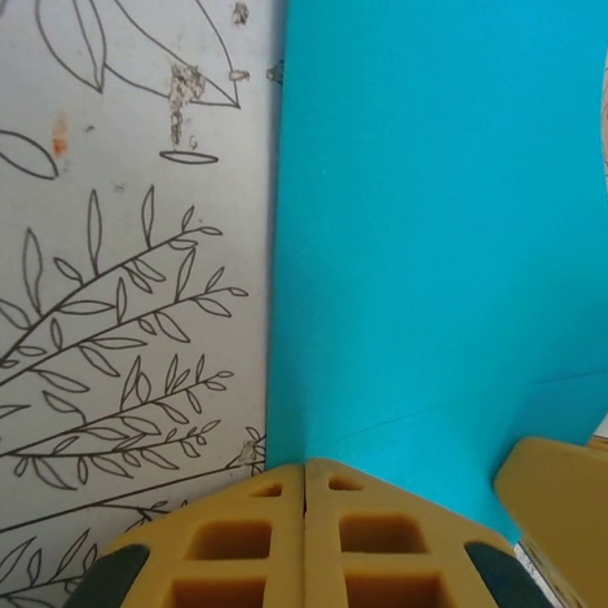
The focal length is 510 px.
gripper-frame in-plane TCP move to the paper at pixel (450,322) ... 1.2 inches to the right, 0.8 inches up
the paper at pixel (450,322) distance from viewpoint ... 4.2 inches
